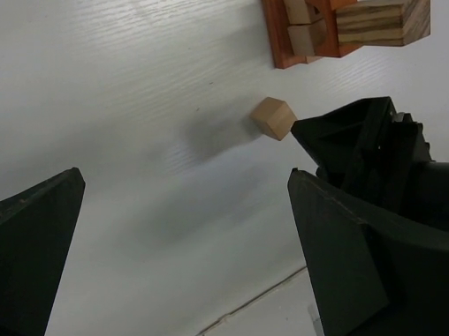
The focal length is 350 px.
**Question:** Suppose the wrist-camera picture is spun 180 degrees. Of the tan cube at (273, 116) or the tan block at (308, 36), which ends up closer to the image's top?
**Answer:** the tan cube

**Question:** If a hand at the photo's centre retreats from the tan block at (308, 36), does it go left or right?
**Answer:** left

